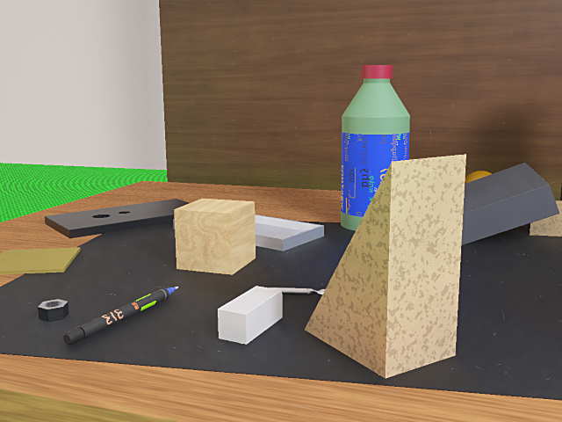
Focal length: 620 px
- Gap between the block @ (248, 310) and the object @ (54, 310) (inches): 4.2
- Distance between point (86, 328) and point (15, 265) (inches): 6.8
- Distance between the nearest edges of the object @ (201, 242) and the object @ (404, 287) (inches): 4.7
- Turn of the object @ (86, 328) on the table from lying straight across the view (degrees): 62
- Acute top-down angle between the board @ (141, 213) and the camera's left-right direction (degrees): 37
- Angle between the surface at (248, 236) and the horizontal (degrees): 90
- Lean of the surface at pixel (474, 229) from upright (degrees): 0
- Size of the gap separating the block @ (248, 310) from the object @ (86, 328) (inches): 2.6
